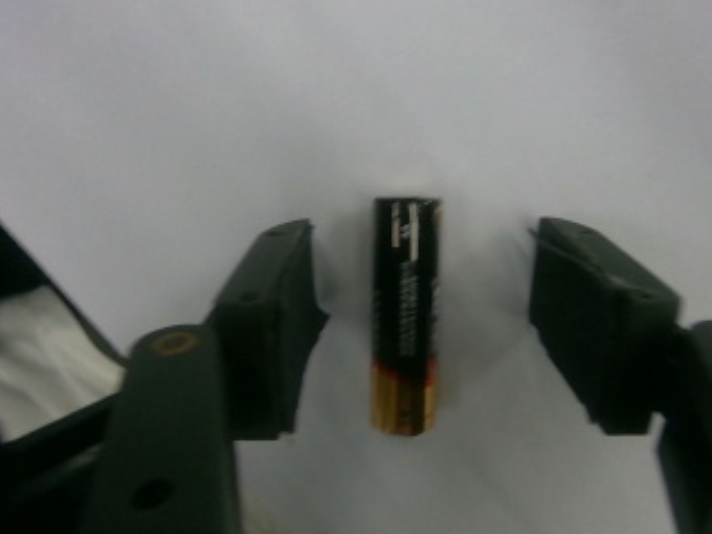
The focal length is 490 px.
Operator: Find the battery and give the pixel.
Robot: 403,314
